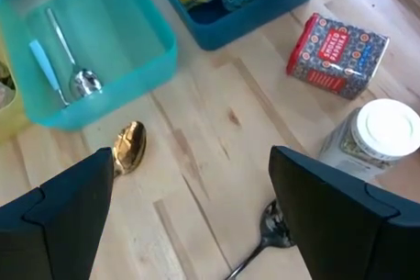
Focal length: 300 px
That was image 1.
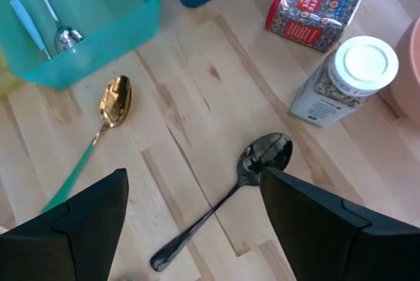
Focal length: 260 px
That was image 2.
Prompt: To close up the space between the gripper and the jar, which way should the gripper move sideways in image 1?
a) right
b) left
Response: a

